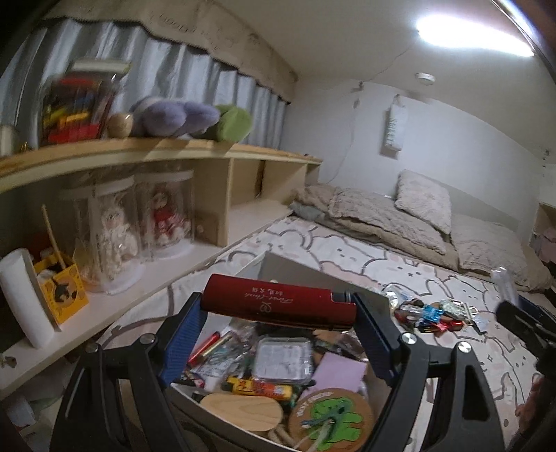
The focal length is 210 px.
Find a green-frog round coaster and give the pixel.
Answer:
[330,420]

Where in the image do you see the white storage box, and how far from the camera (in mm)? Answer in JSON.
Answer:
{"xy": [306, 274], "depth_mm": 397}

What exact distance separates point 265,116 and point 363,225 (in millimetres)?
826

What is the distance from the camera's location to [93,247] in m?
0.276

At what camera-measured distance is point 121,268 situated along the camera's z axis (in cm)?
34.4

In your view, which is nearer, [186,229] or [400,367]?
[400,367]

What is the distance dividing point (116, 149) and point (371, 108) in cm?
144.9

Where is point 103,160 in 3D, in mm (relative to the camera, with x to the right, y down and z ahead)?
(-239, -106, 208)

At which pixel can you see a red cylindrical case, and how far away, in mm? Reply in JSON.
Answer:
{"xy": [278, 302], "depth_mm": 102}

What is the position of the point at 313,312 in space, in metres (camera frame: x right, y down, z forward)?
(0.019, 0.036, 0.099)

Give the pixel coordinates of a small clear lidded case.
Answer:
[283,358]

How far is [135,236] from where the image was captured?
40.1 cm

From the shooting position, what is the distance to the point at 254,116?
1.043 metres

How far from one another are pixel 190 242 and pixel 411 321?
64.7 cm

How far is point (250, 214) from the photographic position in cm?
91.0

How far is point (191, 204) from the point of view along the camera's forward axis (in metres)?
0.524

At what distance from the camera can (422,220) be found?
3.185 ft

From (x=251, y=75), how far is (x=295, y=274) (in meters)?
1.004

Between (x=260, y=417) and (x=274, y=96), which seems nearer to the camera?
(x=260, y=417)

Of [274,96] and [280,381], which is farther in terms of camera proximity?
[274,96]

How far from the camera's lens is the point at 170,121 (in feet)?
0.821
